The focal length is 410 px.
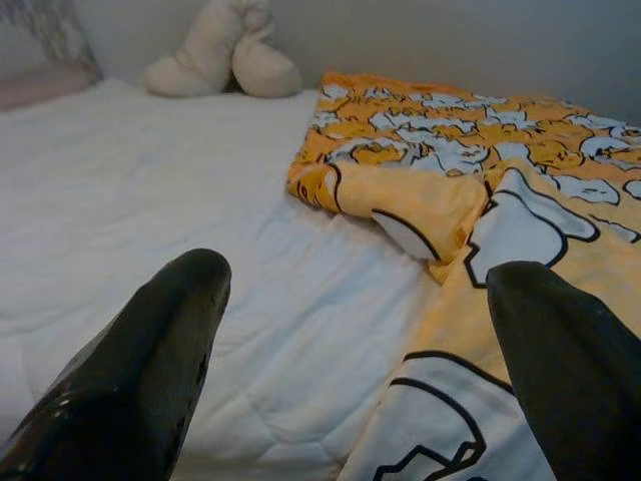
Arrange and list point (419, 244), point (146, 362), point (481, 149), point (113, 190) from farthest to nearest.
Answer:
point (481, 149), point (113, 190), point (419, 244), point (146, 362)

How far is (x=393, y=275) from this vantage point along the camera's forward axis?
419mm

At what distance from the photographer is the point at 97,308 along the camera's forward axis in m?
0.380

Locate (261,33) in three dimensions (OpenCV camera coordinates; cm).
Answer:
(-18.4, -60.8, 117.8)

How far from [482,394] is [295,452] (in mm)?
147

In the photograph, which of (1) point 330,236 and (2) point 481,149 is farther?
(2) point 481,149

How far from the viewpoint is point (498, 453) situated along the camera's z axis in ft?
0.973

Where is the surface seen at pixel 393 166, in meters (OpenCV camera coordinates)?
(0.111, -0.125, 0.671)

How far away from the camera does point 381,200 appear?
466 millimetres

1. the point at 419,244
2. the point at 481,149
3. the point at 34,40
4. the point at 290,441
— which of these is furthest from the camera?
the point at 34,40

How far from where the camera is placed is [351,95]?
3.784 ft

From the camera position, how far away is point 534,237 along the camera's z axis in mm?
373

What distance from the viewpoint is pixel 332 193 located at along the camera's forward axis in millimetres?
525

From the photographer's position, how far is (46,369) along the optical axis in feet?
1.081

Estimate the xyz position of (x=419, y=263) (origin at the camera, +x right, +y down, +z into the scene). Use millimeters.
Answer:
(99, 22, 432)

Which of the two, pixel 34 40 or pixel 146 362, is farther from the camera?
pixel 34 40

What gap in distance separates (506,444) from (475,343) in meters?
0.073

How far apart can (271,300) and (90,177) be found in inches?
17.10

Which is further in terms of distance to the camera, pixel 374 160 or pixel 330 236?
pixel 374 160

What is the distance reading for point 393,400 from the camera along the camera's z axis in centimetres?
30.8

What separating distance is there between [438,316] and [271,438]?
163 millimetres

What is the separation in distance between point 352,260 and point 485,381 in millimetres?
185

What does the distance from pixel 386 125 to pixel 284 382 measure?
0.720 meters
